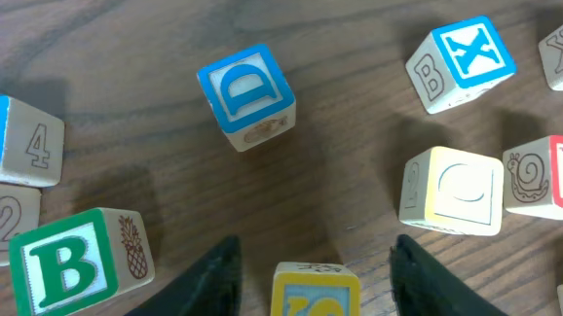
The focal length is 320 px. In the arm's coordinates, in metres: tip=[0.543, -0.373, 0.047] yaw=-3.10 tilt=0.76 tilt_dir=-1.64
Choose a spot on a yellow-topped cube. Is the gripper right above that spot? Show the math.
Yellow-topped cube: pixel (317, 288)
Where the gripper would land: (301, 248)
Offset right in the image ~ 0.004 m
Offset up in the image ~ -0.011 m
Image right, in the arm's axes = (cos(yaw), sin(yaw)) = (cos(-3.10), sin(-3.10)) = (-0.999, -0.042)
Image up, in the arm's axes = (-sin(yaw), cos(yaw)) = (0.042, -0.999)
Move = offset right * image right + offset up * image up = 0.004 * (-0.999, -0.042) + (-0.011) * (0.042, -0.999) = (-0.004, 0.011) m
New position = tip + move = (0.543, -0.373) + (-0.004, 0.011) = (0.539, -0.362) m
Length of the move = sqrt((-0.004)**2 + 0.011**2) = 0.012 m
Lined up (within 0.02 m)? 0.012 < 0.02, so yes
